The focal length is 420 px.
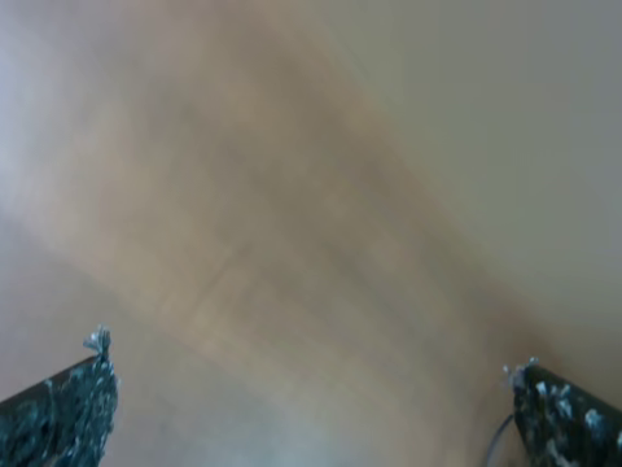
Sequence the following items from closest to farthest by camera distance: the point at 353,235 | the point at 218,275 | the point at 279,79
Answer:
the point at 218,275 → the point at 279,79 → the point at 353,235

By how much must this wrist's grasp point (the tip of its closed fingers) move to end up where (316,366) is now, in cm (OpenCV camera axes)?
(0.4, 9.6, 31.6)

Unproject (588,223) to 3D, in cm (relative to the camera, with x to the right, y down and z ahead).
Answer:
(37.5, -1.3, 55.2)

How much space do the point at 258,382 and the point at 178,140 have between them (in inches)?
8.67

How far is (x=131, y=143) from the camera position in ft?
1.104

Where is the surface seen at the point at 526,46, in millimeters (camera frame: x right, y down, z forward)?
(223, -194, 426)

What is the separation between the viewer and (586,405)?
2.87 inches

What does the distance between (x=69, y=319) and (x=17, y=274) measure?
44mm

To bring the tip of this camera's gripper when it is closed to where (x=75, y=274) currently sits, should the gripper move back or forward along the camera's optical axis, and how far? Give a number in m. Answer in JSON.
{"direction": "forward", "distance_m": 0.204}

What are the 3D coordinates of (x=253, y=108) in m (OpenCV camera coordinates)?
(-0.056, -0.122, 0.413)

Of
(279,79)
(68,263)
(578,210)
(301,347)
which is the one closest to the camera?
(68,263)

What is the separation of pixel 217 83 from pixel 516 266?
54.4cm

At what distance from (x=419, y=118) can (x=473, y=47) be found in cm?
11.9

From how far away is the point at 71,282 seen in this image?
297 millimetres

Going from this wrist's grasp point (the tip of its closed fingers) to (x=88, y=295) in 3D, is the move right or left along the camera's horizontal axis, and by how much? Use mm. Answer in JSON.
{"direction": "left", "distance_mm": 160}

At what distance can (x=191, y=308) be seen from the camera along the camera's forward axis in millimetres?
345

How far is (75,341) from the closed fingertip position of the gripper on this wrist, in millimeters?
260

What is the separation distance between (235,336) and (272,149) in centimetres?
18.3

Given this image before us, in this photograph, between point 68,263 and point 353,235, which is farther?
point 353,235

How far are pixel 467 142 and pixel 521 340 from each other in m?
0.333

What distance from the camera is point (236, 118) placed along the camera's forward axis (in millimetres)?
399

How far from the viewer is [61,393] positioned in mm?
77

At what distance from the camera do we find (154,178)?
34.4 cm

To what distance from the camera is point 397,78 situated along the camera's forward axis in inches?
20.64

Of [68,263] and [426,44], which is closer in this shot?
[68,263]

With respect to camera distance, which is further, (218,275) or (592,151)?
(592,151)

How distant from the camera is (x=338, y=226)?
45.7 centimetres
